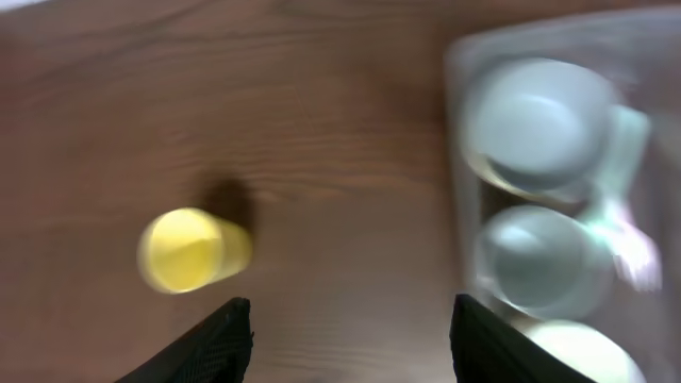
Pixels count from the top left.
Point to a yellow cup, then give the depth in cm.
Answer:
(192, 248), 35.9 centimeters
